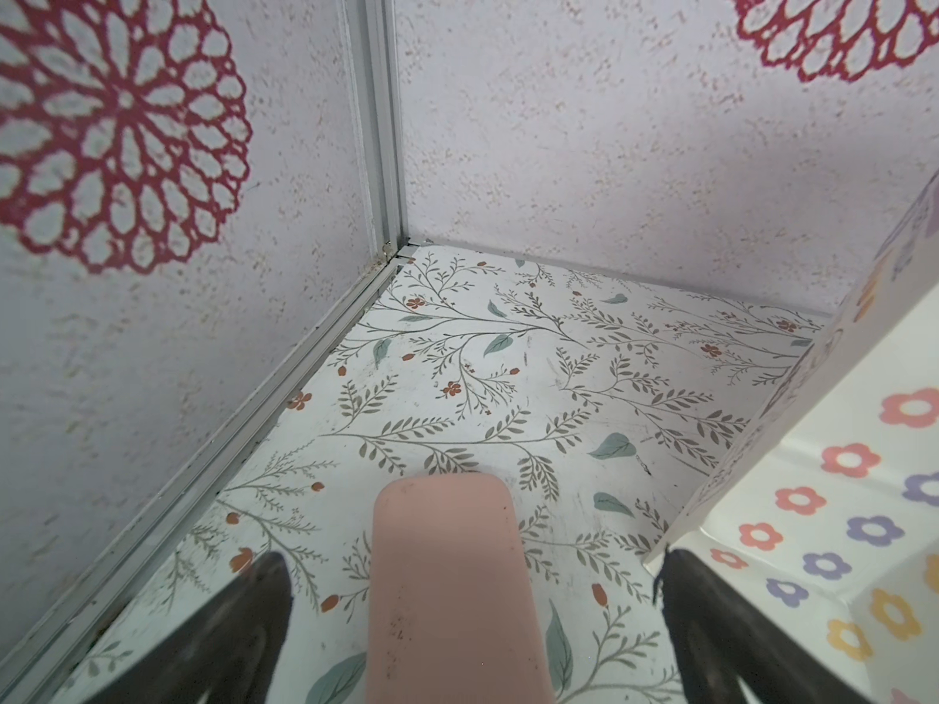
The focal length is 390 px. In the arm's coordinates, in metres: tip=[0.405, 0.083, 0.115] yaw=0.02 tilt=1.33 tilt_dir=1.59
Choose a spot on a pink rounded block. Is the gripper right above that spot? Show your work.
Pink rounded block: at (445, 609)
Where the gripper would land: (474, 670)
Offset right in the image: about -0.012 m
Offset up in the image: about 0.019 m
Image right, in the arm's axes = (cos(yaw), sin(yaw)) = (cos(0.02), sin(0.02)) = (1.000, 0.020)
Image up, in the arm's axes = (-sin(yaw), cos(yaw)) = (-0.020, 1.000)
Move = offset right * image right + offset up * image up = -0.012 * (1.000, 0.020) + 0.019 * (-0.020, 1.000) = (-0.012, 0.019) m
Goal = tip + move = (0.405, 0.083) + (-0.012, 0.019) = (0.393, 0.102) m
Length of the move = sqrt((-0.012)^2 + 0.019^2) = 0.022 m
Lined up (within 0.02 m)? 0.022 >= 0.02, so no
